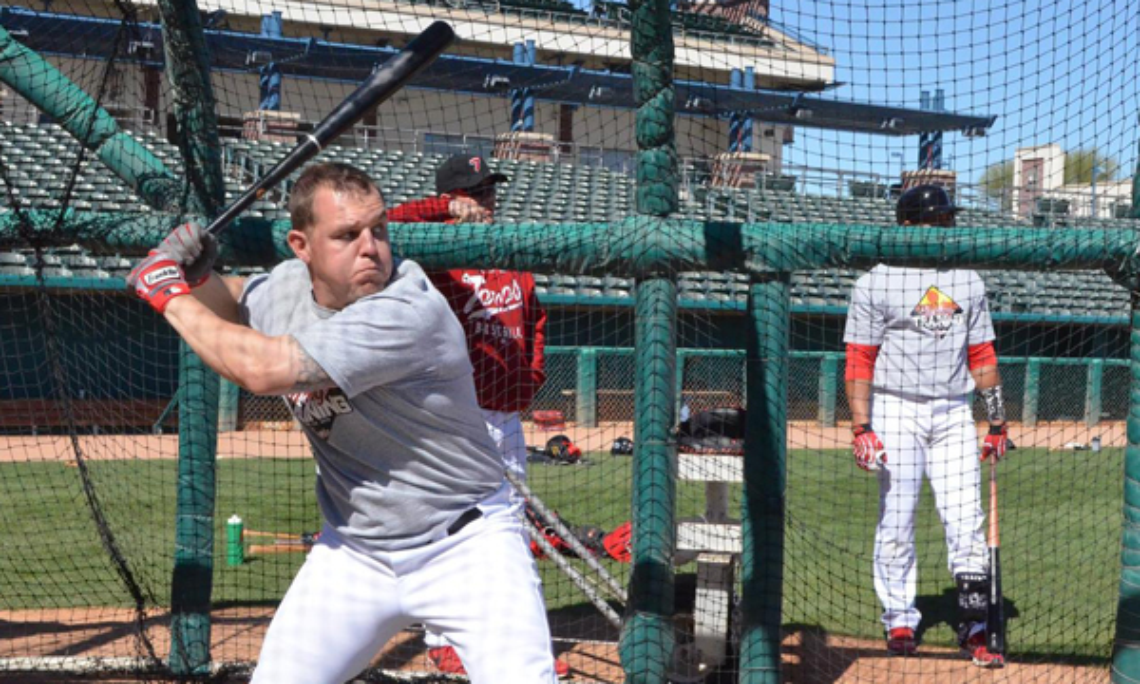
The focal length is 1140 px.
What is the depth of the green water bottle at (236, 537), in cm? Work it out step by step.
Endpoints: (234, 514), (235, 567)
Physical size: about 28.5 cm
Size in pixels = sqrt((235 - 234)^2 + (567 - 514)^2) = 53 px
Depth = focal length * physical size / size in pixels = 1140 * 28.5 / 53 = 613.0 cm
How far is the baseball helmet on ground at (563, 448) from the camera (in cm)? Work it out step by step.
Endpoints: (544, 449), (581, 450)
Physical size: about 37.2 cm
Size in pixels = sqrt((581 - 544)^2 + (450 - 449)^2) = 37 px
Depth = focal length * physical size / size in pixels = 1140 * 37.2 / 37 = 1146.2 cm
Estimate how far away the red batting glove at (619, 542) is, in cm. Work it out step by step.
Endpoints: (625, 521), (625, 563)
Physical size: about 20.0 cm
Size in pixels = 563 - 521 = 42 px
Depth = focal length * physical size / size in pixels = 1140 * 20.0 / 42 = 542.9 cm
